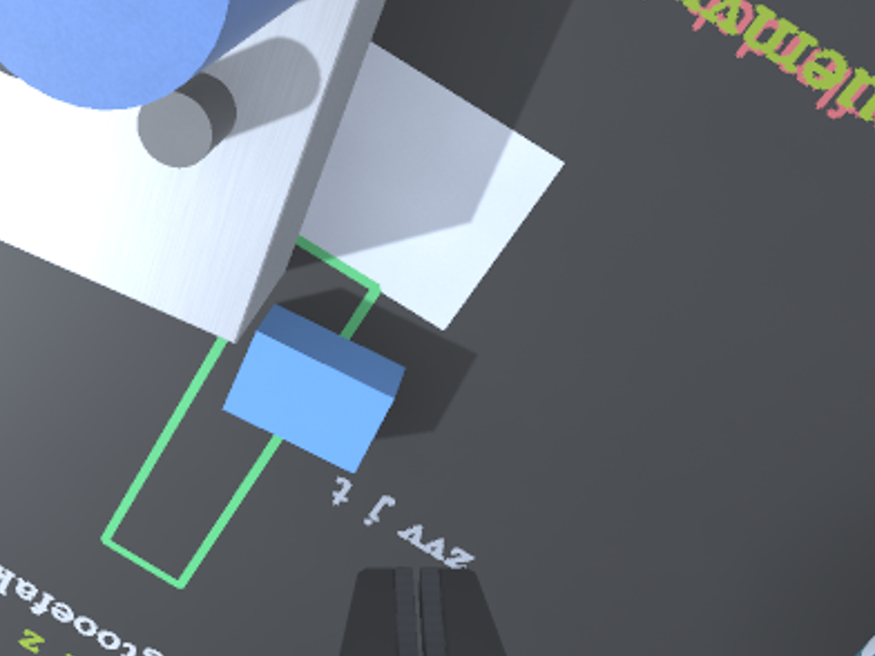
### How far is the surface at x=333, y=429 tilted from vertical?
90 degrees

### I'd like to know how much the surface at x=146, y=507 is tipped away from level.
0 degrees

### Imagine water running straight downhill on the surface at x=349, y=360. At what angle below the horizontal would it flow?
90 degrees

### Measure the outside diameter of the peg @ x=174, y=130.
1.7 cm

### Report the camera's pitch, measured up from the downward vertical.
29 degrees

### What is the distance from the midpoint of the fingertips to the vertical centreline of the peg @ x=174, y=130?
7.2 cm

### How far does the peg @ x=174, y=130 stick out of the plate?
1.6 cm

